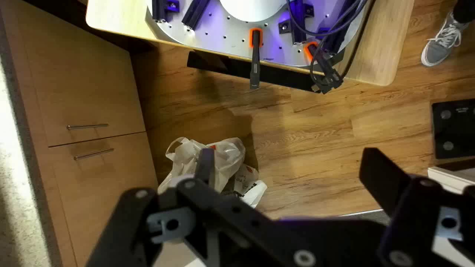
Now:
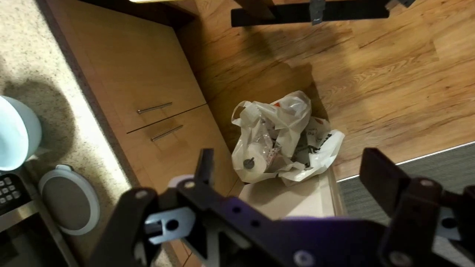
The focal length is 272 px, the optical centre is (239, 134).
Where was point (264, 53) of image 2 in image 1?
[212, 96]
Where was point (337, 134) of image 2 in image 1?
[261, 185]
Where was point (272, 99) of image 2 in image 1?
[209, 141]
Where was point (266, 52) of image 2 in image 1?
[214, 96]
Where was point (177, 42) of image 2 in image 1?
[131, 66]
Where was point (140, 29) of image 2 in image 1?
[93, 46]
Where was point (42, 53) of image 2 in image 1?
out of view
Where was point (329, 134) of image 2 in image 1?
[255, 183]
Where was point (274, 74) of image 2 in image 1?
[217, 117]
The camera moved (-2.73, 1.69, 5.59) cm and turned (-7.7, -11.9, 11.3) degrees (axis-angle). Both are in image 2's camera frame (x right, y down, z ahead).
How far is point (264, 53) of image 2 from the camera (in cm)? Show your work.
In image 1: (212, 96)
Lens distortion: small
With the camera's turn undone = (212, 96) rotated by (7.7, 11.9, -11.3) degrees = (258, 59)
Parallax in x = 258 − 264 = -6 px, too small to triangulate
Depth by eye ≈ 133.6 cm
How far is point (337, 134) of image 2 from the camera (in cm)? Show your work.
In image 1: (261, 185)
Lens distortion: small
With the camera's turn undone = (261, 185) rotated by (7.7, 11.9, -11.3) degrees = (325, 138)
Parallax in x = 325 − 337 = -12 px
Pixels from centre = 325 − 239 = 86 px
Depth = (focal length × move right − pixels from centre × move ahead) / parallax = (272 × (-2.73) − 86 × 5.59) / (-12) = (-742.56 − 480.74) / (-12) = -1223.3 / (-12) = 101.9 cm
